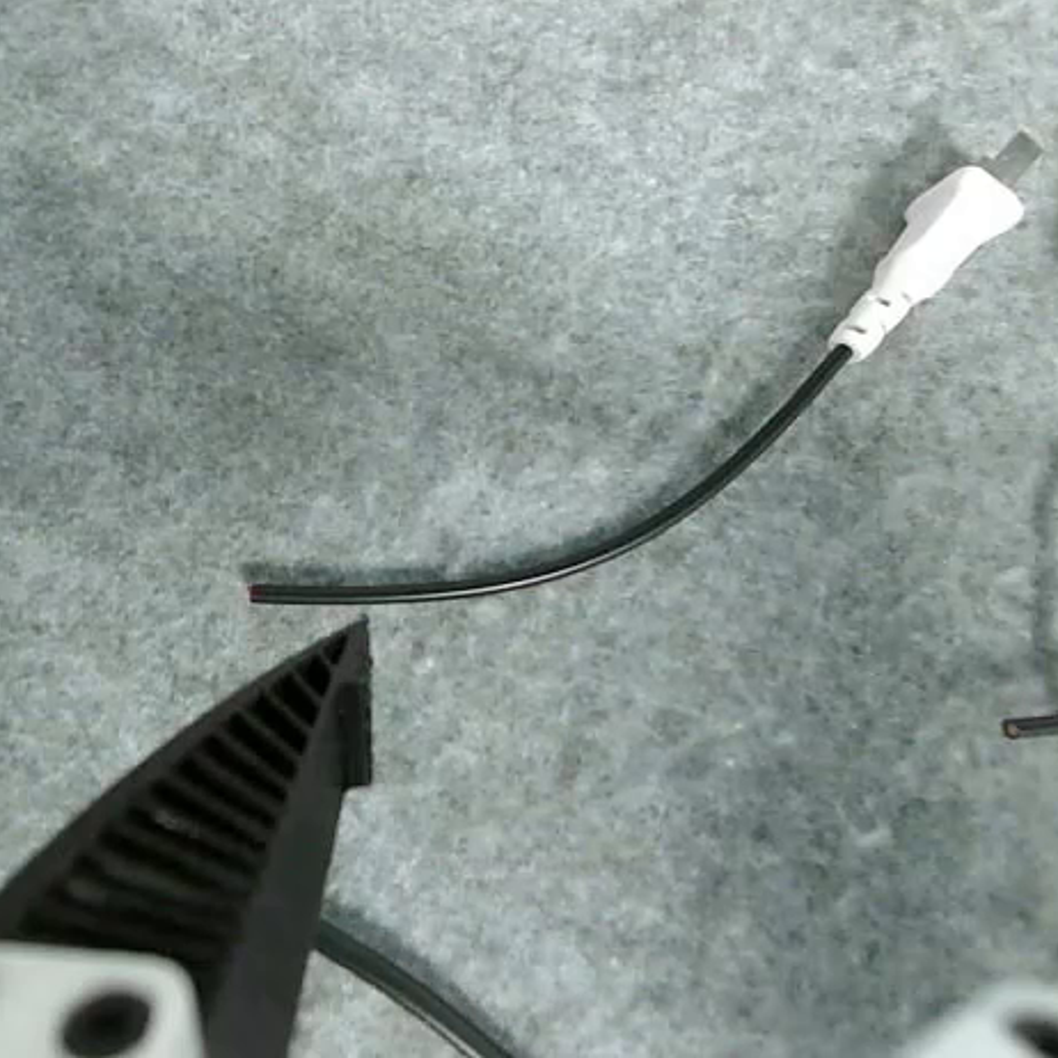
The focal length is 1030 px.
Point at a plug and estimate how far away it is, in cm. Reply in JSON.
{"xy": [972, 204], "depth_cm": 18.8}
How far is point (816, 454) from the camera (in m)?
0.20
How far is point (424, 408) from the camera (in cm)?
19.9
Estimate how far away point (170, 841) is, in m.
0.09
